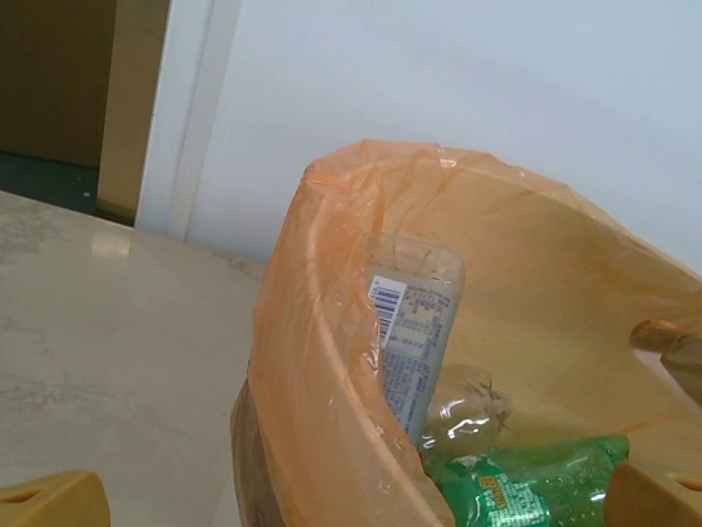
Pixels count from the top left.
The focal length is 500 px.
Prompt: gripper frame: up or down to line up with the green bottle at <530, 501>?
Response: Move the gripper down.

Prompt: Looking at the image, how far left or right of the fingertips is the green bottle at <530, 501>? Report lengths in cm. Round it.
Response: About 9 cm to the right, I think.

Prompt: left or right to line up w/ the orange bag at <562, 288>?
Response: Right, that's it.

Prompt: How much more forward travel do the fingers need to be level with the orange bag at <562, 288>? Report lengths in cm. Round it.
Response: 21 cm from the fingertips.

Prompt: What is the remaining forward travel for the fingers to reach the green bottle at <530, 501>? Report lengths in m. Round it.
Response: About 0.11 m.

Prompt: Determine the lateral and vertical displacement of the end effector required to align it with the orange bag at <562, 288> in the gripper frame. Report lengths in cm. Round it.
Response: It's 13 cm to the right and 5 cm down in the gripper's frame.

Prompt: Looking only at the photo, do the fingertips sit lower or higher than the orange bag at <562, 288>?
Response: The fingertips are lower in the photo.

